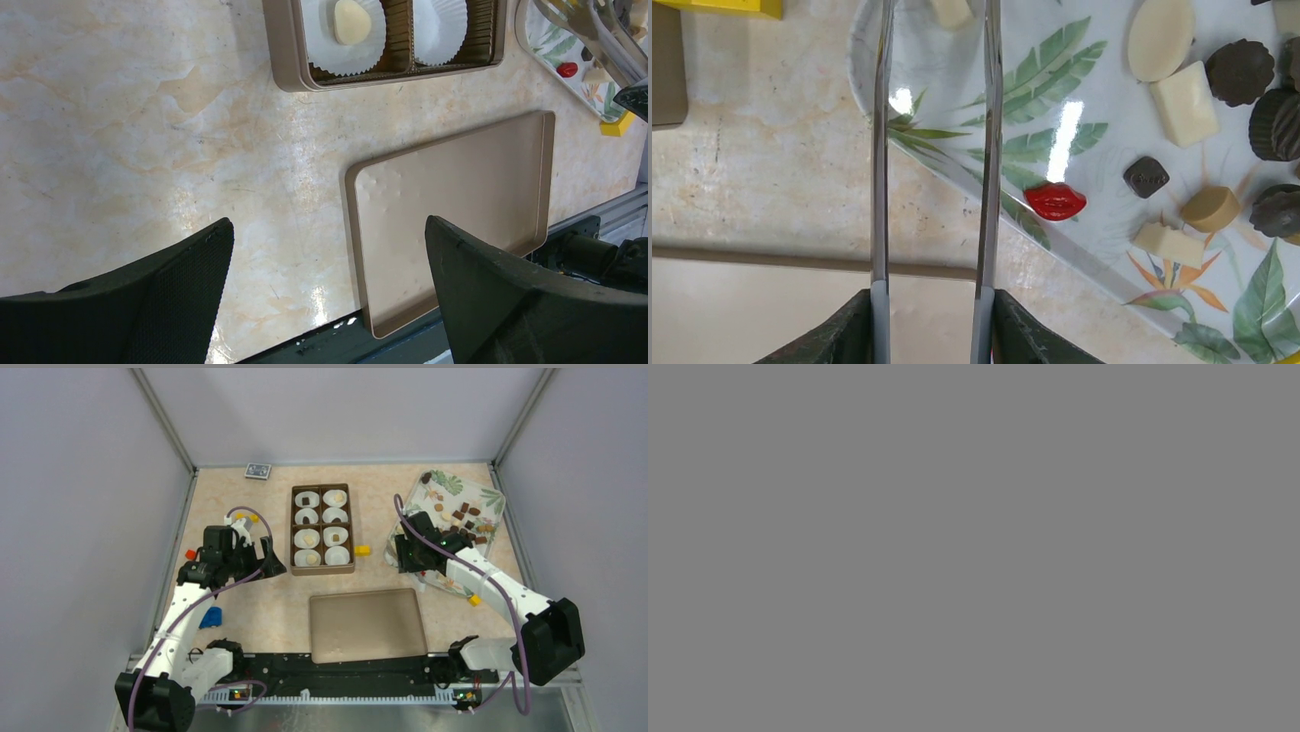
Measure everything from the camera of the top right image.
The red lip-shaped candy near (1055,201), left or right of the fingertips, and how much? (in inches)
2.5 right

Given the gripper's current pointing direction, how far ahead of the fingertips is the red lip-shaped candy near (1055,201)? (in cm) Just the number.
8.0

